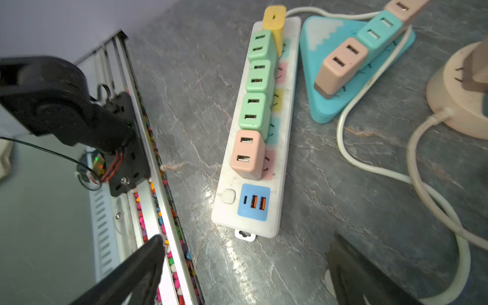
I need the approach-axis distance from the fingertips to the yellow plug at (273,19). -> Around 19.1 centimeters.
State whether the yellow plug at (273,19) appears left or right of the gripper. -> Right.
